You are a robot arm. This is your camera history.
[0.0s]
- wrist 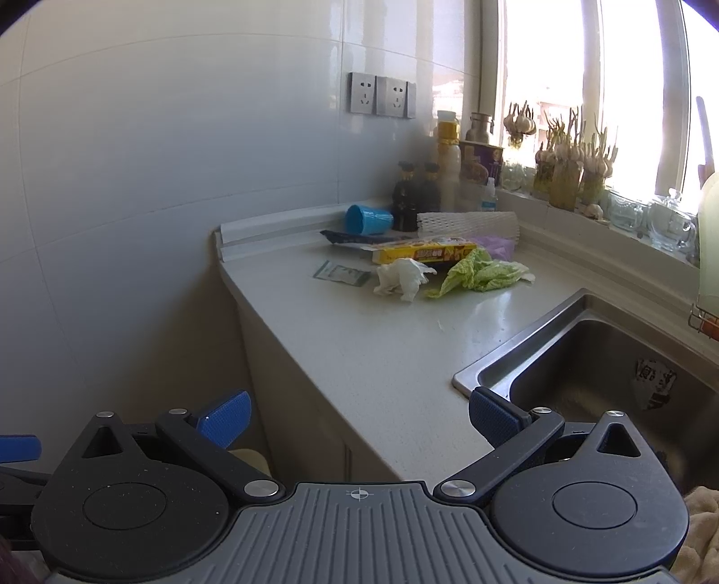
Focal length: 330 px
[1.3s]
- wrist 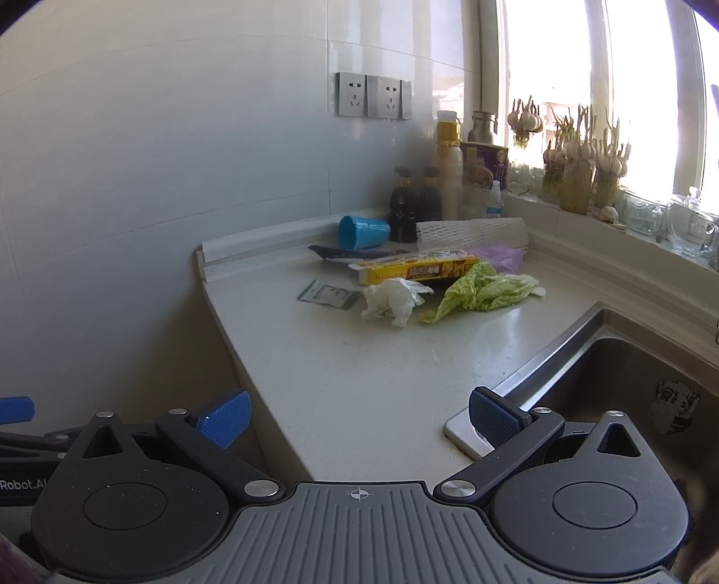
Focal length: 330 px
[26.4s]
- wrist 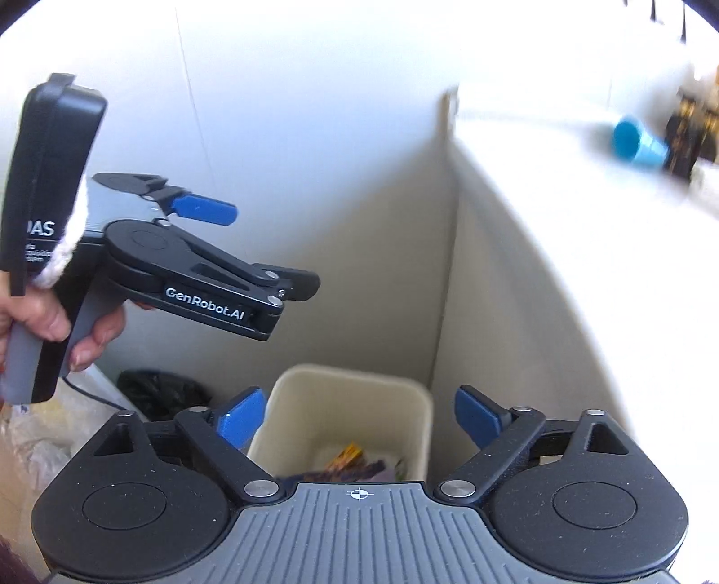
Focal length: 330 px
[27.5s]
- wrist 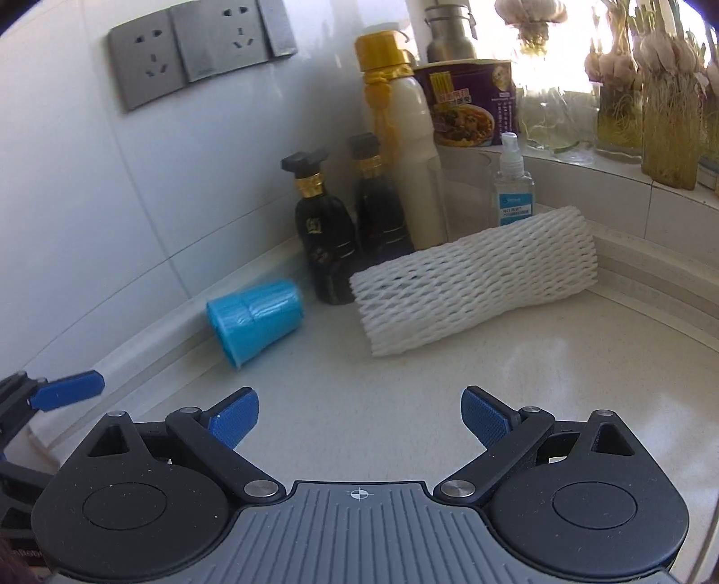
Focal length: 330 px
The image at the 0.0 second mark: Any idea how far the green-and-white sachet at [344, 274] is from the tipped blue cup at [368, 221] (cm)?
17.2 cm

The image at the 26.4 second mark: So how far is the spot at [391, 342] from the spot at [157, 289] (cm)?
49.3 cm

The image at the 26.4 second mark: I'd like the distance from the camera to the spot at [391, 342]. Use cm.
59.1 cm

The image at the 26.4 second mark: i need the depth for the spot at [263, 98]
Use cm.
31.6 cm

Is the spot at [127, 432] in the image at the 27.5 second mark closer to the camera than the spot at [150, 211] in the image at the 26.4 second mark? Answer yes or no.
yes

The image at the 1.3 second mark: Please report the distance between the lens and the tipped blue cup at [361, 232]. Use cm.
58.2 cm

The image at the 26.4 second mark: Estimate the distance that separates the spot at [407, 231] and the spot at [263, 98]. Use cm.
25.3 cm

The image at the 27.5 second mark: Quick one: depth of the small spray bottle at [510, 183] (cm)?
26.1 cm

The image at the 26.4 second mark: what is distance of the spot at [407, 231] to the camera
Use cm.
44.4 cm

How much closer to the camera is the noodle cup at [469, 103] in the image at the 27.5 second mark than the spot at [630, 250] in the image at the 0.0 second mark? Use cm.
17.3 cm

